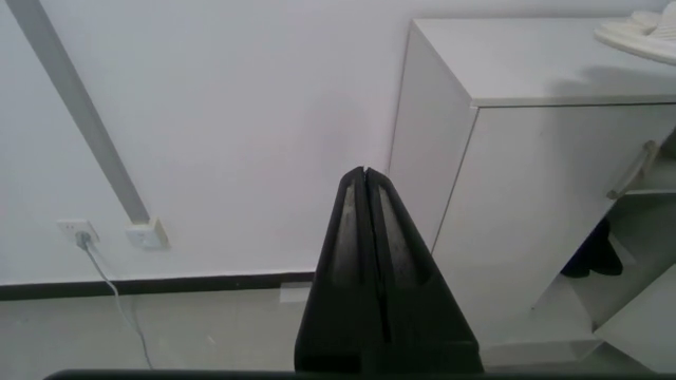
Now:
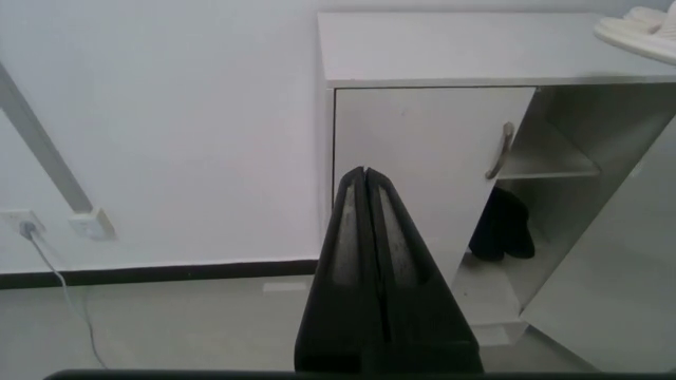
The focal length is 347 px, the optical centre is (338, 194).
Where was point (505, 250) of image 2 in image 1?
[591, 267]
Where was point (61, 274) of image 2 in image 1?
[113, 284]
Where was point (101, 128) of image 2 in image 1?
[169, 138]
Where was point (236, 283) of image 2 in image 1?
[286, 293]
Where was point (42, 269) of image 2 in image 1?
[95, 278]
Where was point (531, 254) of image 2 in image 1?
[619, 272]
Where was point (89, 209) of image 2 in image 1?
[146, 219]
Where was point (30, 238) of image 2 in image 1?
[85, 247]
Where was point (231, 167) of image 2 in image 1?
[296, 177]
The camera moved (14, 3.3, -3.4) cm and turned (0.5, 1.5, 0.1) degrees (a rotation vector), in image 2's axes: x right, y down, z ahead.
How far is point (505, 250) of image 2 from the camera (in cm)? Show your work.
Same point in image 1: (591, 267)
Lens distortion: small
Corrected for the turn = (591, 267) rotated by (-0.5, -1.5, -0.1) degrees = (578, 268)
Parallax in x = 578 - 505 = 73 px
Pixels from centre = 578 - 338 = 240 px
Depth = (focal length * move right - pixels from centre * move ahead) / parallax = (347 * 14 - 240 * (-3.4)) / 73 = (4858 - (-816)) / 73 = 5674 / 73 = 77.7 cm
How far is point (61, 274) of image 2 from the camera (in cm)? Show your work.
Same point in image 1: (113, 284)
Lens distortion: small
Corrected for the turn = (113, 284) rotated by (-0.5, -1.5, -0.1) degrees = (99, 289)
Parallax in x = 99 - 61 = 38 px
Pixels from centre = 99 - 338 = -239 px
Depth = (focal length * move right - pixels from centre * move ahead) / parallax = (347 * 14 - (-239) * (-3.4)) / 38 = (4858 - 812.6) / 38 = 4045.4 / 38 = 106.5 cm
